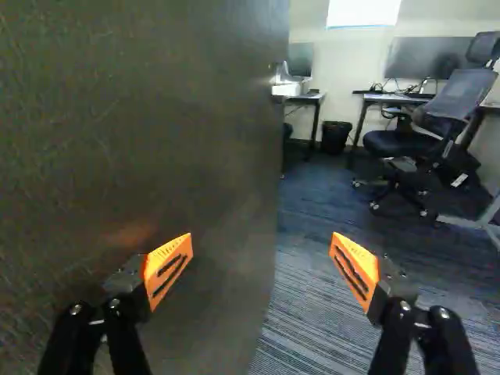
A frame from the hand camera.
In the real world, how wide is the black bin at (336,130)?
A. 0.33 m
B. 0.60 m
A

